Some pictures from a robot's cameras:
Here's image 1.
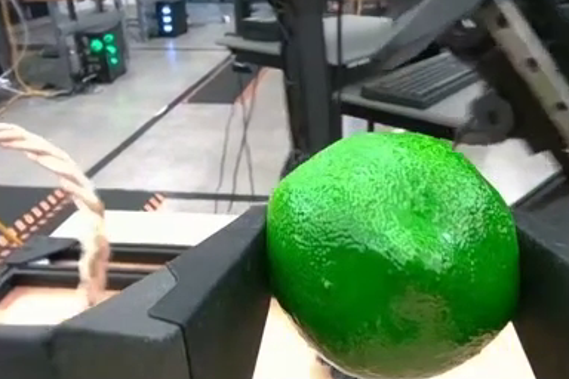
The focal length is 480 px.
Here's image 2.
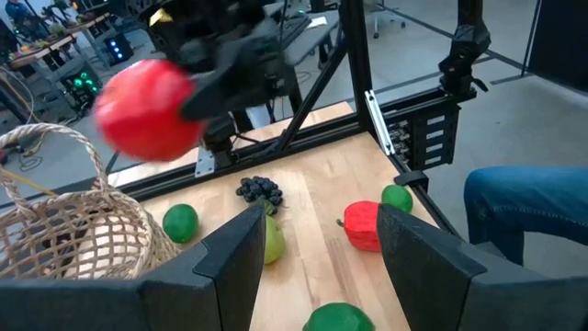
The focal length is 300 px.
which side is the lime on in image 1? right
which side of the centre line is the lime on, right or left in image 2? left
